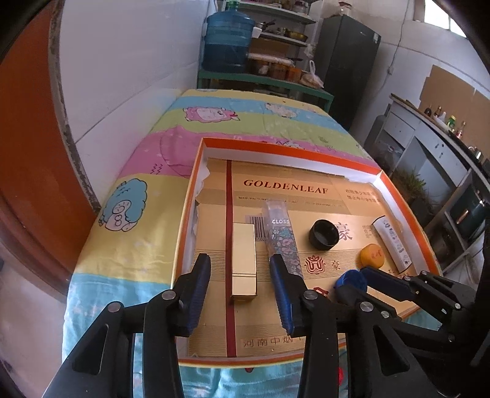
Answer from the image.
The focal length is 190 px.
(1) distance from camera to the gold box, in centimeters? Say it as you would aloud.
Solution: fourteen centimetres
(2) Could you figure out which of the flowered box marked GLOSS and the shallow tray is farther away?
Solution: the shallow tray
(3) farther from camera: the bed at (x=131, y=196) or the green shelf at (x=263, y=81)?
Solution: the green shelf
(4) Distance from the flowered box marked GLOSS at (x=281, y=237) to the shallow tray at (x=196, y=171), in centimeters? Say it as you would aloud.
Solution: ten centimetres
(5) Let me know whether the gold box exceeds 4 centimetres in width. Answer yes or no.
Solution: no
